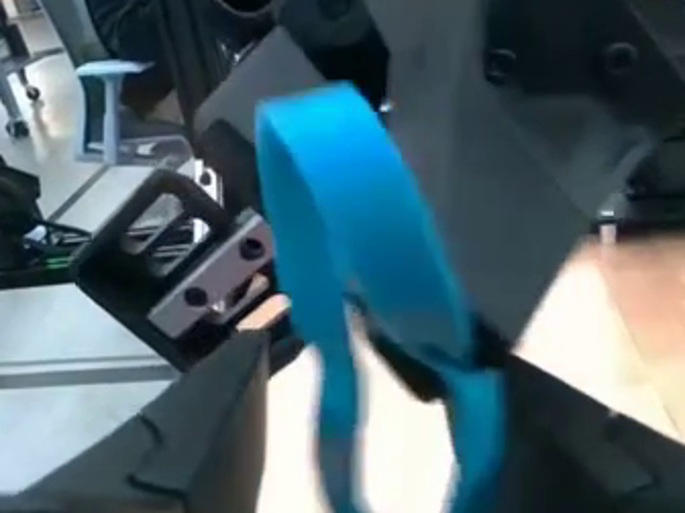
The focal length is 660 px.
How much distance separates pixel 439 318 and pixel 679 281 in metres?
0.469

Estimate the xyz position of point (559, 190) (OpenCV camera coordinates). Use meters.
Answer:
(0.029, -0.009, 0.092)

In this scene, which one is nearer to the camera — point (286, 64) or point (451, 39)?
point (451, 39)

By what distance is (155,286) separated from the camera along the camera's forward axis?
16.7 centimetres

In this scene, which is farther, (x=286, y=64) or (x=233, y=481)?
(x=286, y=64)

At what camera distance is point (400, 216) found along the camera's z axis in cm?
6.4

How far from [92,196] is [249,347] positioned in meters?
3.257

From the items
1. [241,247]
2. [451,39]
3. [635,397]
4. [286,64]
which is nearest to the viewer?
[451,39]

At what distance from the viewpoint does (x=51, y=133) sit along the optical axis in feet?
13.467

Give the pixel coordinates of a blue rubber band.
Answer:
(357, 281)

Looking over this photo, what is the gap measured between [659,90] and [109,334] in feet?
7.173

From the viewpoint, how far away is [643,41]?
0.360ft

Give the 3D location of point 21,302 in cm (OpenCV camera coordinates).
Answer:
(-121.9, 17.4, 244.0)

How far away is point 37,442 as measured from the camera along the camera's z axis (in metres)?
1.707

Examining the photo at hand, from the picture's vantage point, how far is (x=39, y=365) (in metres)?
2.035

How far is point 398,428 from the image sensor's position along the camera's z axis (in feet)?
1.305

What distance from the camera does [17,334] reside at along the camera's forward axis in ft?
7.305

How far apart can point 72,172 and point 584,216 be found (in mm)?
3712
